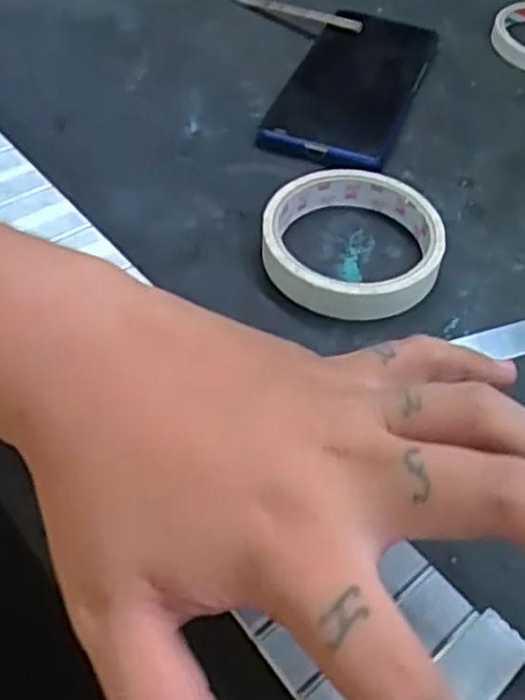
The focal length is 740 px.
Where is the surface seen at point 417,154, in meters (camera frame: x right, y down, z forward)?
(0.094, -0.119, 0.440)

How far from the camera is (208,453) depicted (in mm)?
211

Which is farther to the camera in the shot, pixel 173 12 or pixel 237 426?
pixel 173 12

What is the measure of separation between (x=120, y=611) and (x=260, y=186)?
26.3 centimetres

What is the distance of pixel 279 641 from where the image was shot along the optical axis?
0.232m

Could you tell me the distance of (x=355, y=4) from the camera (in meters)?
0.535

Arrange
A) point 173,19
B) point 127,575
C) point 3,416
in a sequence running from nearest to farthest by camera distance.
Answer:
point 127,575 < point 3,416 < point 173,19

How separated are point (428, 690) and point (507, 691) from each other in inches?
2.21

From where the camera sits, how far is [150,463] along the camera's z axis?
0.213m

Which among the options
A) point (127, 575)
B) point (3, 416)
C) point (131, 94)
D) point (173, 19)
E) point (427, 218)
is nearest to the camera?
point (127, 575)

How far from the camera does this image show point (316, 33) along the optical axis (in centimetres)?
50.4

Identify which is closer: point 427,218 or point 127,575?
point 127,575

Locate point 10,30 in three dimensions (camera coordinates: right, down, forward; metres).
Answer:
(-0.179, -0.228, 0.526)

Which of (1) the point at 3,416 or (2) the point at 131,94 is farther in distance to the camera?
(2) the point at 131,94

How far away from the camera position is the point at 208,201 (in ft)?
1.333

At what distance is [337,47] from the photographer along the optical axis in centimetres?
49.0

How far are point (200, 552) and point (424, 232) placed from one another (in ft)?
0.759

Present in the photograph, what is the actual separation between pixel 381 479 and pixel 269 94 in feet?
1.070

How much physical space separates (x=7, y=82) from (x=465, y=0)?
0.358m

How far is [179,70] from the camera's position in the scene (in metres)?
0.484

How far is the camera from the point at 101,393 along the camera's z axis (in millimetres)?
220

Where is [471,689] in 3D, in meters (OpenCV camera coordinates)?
(0.062, 0.100, 0.225)

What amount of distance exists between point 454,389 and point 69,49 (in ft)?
1.330
